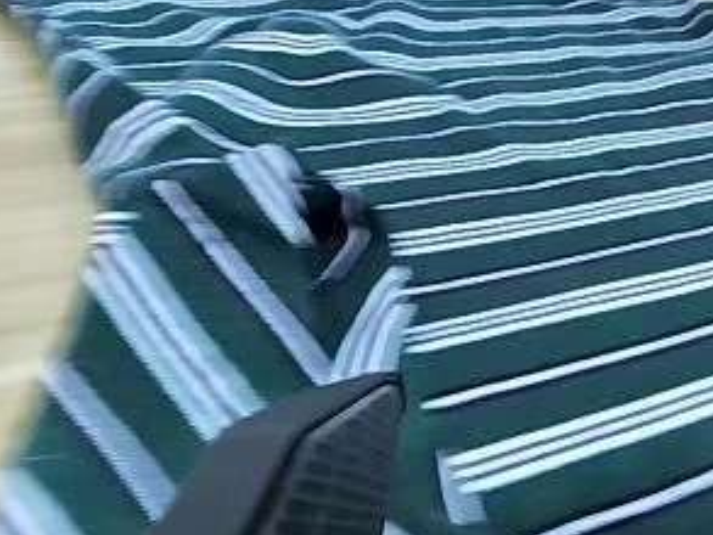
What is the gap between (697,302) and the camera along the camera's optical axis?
0.171 metres

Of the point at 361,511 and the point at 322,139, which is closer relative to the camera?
the point at 361,511

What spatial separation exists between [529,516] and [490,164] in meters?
0.117

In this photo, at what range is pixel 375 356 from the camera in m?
0.160

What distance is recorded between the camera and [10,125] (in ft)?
0.753

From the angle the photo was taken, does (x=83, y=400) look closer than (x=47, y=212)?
Yes

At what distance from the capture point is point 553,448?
0.141 meters

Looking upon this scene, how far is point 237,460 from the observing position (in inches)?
2.89

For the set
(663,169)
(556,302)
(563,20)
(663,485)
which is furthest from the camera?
(563,20)

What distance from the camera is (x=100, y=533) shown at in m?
0.131

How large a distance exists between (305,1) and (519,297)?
176 mm

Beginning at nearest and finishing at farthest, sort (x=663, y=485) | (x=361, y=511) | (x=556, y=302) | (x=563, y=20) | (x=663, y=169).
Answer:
(x=361, y=511) < (x=663, y=485) < (x=556, y=302) < (x=663, y=169) < (x=563, y=20)

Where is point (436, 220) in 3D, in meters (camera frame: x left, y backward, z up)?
(-0.021, -0.195, 0.013)

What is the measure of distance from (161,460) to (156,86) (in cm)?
12.9

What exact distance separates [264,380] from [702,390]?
9.4 cm

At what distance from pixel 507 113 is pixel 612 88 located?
50 millimetres

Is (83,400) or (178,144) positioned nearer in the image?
(83,400)

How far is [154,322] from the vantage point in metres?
0.168

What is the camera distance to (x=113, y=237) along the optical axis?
0.613 ft

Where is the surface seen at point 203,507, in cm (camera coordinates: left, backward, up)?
(1.3, -6.8, -2.1)

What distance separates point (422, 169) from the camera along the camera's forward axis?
21.3 cm

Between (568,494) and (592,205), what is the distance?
0.318 ft

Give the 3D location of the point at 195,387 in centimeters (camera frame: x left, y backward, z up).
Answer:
(3.0, -15.5, -2.4)
